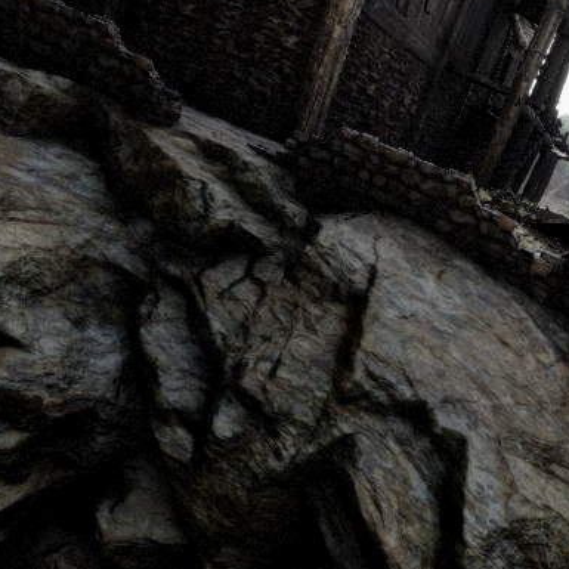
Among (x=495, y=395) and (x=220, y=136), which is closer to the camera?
(x=495, y=395)

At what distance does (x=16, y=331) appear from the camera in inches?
173

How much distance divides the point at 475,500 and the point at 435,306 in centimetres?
196

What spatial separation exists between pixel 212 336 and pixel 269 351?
769 millimetres

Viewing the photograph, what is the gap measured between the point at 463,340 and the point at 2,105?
5.59 m

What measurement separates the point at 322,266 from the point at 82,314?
8.61 feet

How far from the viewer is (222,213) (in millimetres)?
5690

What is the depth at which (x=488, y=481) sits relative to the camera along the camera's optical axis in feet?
11.7

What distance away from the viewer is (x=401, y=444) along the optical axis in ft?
13.2

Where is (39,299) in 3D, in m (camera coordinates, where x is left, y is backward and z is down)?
(2.37, -4.85, 0.17)

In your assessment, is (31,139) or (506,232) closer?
(506,232)

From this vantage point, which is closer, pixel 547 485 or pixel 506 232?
pixel 547 485

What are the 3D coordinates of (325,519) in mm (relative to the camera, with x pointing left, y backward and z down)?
(-383, -4151, 2153)

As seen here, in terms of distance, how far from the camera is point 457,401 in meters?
4.04

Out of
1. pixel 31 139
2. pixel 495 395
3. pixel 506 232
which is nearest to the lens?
pixel 495 395

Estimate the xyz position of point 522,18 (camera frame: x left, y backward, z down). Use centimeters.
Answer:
(-787, -1561, -869)

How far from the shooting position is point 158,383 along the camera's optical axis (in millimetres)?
4955

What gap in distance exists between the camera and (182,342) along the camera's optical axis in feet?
17.3

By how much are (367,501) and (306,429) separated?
2.71ft

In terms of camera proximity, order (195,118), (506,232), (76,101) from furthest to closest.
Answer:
(195,118), (76,101), (506,232)

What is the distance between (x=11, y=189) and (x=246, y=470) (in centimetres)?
369

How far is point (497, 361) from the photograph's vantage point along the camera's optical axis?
4.46 m

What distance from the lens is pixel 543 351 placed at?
15.3ft
